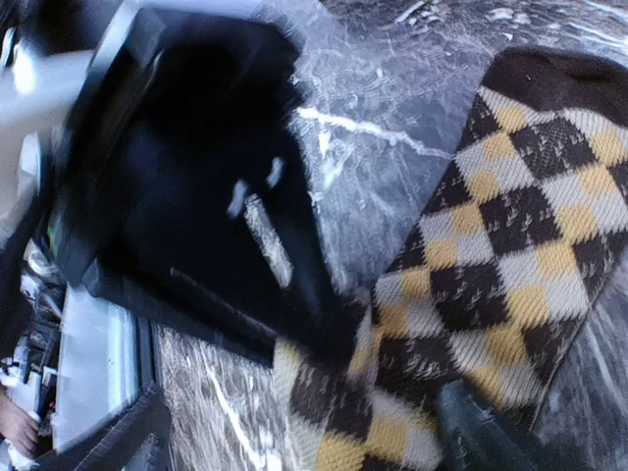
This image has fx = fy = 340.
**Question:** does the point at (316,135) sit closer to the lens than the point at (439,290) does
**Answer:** No.

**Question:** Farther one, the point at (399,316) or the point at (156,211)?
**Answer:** The point at (399,316) is more distant.

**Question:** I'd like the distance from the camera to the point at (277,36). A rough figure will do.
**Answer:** About 71 millimetres from the camera.

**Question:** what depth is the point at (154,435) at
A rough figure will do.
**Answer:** Somewhere near 84 millimetres.

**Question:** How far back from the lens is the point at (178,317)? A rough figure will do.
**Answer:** Roughly 84 millimetres.

